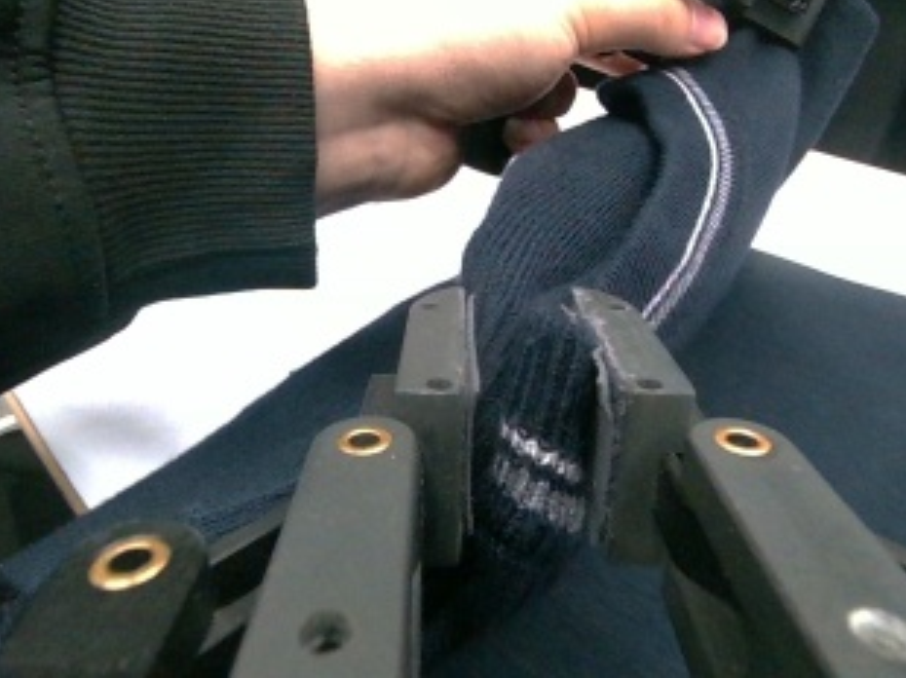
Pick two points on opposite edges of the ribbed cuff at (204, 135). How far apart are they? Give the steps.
True span: about 5.0 cm
Edge pixels: (71, 142), (313, 131)
Span in pixels = sqrt((313 - 71)^2 + (142 - 131)^2) = 242 px
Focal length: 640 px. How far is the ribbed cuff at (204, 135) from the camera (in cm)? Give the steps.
Distance = focal length * true span / span in pixels = 640 * 5.0 / 242 = 13.2 cm
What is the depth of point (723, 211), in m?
0.18
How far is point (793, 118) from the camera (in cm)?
22.1
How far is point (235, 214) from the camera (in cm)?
14.9
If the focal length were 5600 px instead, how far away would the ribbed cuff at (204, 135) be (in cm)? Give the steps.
Distance = focal length * true span / span in pixels = 5600 * 5.0 / 242 = 115.7 cm
